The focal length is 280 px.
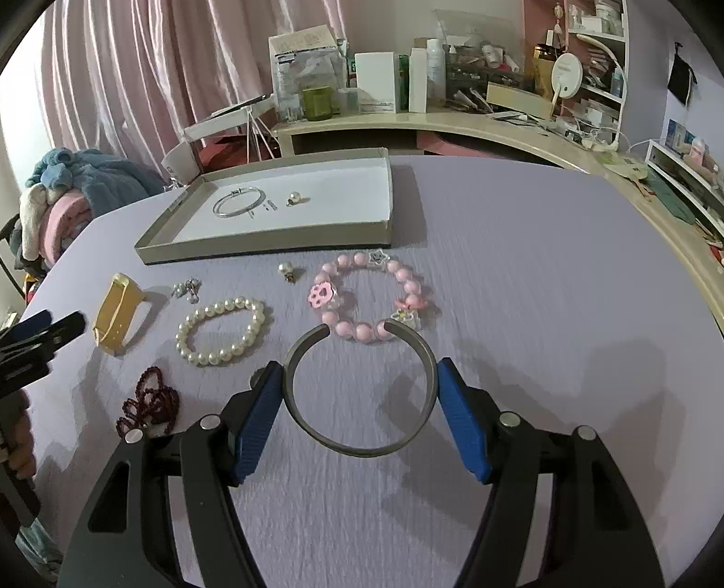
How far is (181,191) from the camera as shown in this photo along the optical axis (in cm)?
41.8

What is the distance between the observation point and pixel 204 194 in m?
0.377

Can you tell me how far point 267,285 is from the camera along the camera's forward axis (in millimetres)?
226

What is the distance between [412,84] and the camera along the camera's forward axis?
24.14 inches

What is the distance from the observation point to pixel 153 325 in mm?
207

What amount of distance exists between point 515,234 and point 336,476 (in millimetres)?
255

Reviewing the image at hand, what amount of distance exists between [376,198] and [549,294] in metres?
0.205

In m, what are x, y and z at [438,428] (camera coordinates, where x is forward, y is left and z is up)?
(0.139, -0.042, -0.074)

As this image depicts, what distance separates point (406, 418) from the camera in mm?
145

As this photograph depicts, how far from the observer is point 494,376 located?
15.5 centimetres

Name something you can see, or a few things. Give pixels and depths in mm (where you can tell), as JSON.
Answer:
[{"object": "pearl bracelet", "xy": [221, 332]}, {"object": "grey open cuff", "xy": [357, 449]}, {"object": "pink bead bracelet", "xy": [370, 297]}, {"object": "loose pearl earring", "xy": [288, 271], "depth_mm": 225}]

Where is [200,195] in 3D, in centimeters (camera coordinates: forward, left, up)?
(37.2, 25.1, 15.4)

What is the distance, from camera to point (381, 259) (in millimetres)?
223

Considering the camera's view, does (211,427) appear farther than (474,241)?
No

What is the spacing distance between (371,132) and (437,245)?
24.99 inches

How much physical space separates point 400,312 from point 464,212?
15.3 cm

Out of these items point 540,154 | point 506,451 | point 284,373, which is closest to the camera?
point 506,451

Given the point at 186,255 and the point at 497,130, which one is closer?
the point at 186,255
